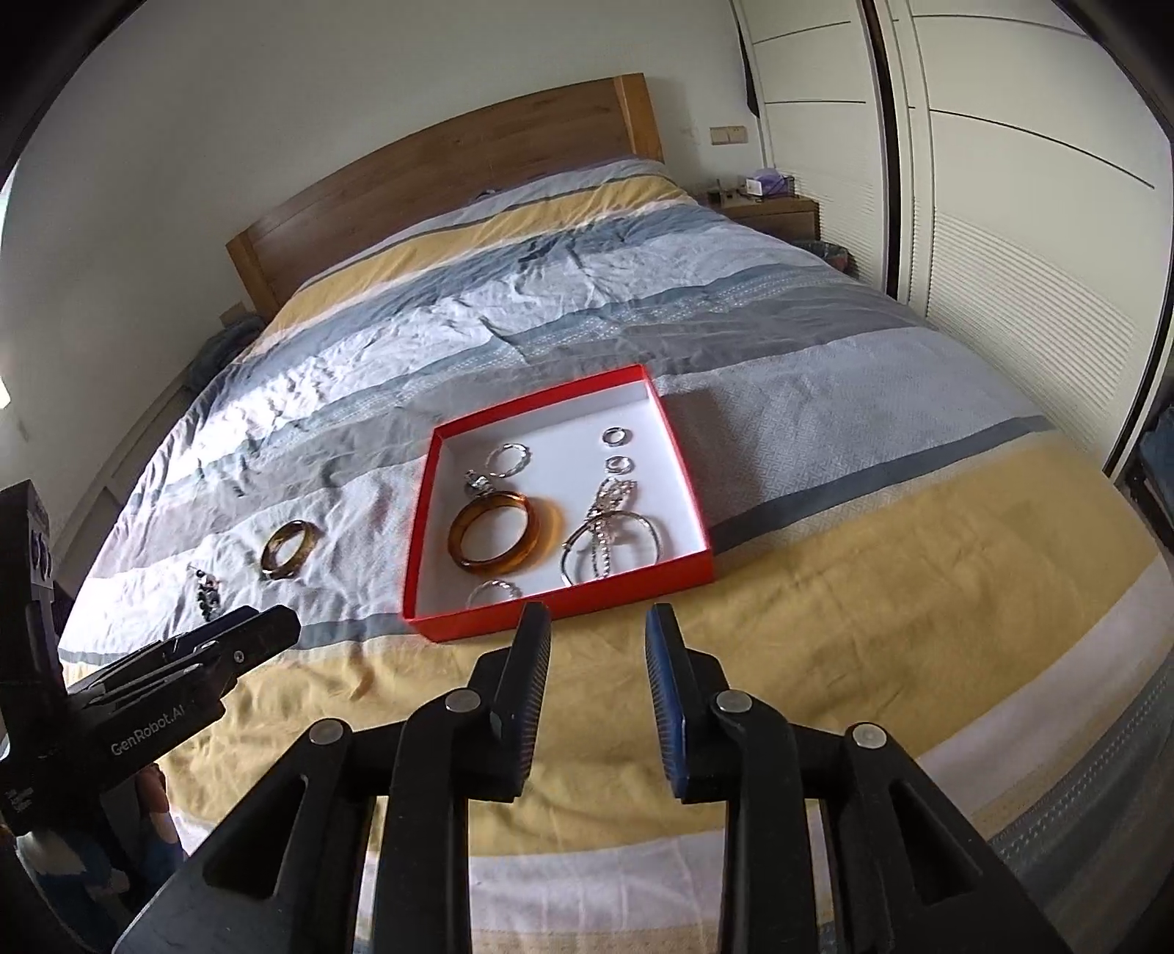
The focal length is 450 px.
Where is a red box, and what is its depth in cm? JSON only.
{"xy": [560, 422], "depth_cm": 41.8}
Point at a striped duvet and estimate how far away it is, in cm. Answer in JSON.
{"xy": [927, 568], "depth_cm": 23.3}
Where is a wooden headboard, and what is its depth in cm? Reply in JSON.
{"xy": [507, 144], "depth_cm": 129.4}
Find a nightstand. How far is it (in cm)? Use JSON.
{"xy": [784, 216], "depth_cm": 133.3}
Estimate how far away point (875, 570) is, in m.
0.245
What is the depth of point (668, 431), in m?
0.345
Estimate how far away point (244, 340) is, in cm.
144.6
